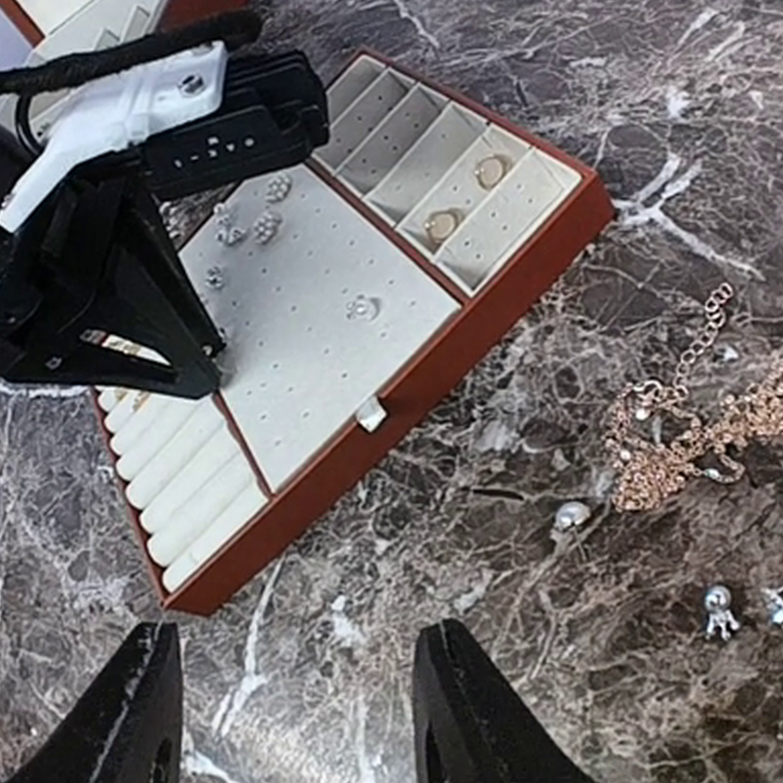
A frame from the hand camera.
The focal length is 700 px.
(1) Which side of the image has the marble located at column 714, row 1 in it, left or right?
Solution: Right
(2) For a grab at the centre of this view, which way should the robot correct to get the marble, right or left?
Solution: Right
